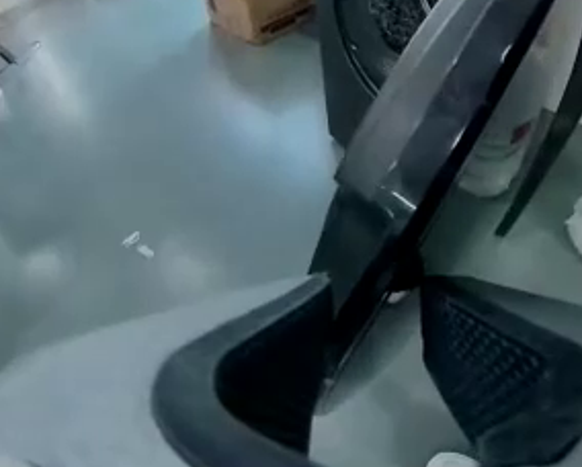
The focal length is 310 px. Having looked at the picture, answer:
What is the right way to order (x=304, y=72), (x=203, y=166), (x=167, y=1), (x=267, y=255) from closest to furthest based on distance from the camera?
1. (x=267, y=255)
2. (x=203, y=166)
3. (x=304, y=72)
4. (x=167, y=1)

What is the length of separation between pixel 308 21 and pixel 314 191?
1.101 m

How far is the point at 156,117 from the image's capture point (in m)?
1.146

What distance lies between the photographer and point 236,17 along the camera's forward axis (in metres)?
1.253

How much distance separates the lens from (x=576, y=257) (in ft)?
2.020

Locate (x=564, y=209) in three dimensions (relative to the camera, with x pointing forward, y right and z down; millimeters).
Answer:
(684, 771, -12)

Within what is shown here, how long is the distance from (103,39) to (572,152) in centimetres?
250.2

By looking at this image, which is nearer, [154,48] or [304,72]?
[304,72]

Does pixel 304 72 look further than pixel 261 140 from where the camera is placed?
Yes

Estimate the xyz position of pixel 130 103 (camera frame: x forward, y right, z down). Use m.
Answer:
(1.219, -0.702, -0.494)

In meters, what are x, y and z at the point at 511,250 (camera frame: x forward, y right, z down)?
(0.683, 0.547, 0.079)

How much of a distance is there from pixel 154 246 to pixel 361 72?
0.708 metres

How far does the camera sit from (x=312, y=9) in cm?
133.5

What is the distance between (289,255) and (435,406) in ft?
1.548

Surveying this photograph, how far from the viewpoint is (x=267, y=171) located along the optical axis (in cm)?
94.3

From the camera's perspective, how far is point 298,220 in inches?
33.37

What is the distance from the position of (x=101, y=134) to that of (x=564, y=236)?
160.4cm

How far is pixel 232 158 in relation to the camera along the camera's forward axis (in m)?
0.987

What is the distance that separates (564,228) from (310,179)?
2.455 feet

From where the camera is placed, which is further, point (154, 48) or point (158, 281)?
point (154, 48)

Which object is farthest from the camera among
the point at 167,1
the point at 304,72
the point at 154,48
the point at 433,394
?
the point at 167,1

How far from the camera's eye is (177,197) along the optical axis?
0.946 m

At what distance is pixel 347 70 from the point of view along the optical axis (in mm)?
646
